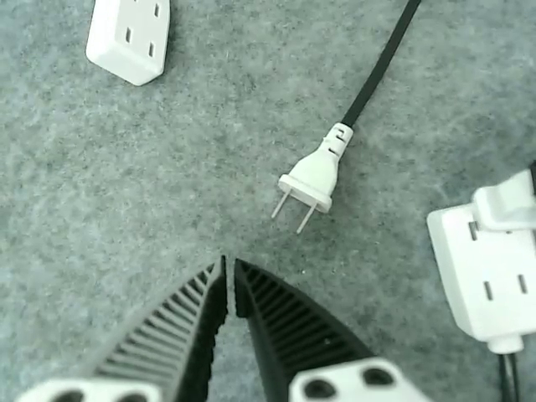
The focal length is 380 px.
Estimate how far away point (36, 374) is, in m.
0.150
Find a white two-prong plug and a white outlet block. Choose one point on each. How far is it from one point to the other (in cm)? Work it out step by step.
White two-prong plug: at (311, 180), depth ≈ 14.7 cm
White outlet block: at (487, 267), depth ≈ 12.9 cm
Difference across the image ≈ 6.4 cm
Depth difference = 14.7 − 12.9 = 1.8 cm
Total distance = √(difference across the image² + depth difference²) = √(6.4² + 1.8²) = 6.6 cm
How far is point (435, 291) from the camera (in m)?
0.146
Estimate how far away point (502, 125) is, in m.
0.159
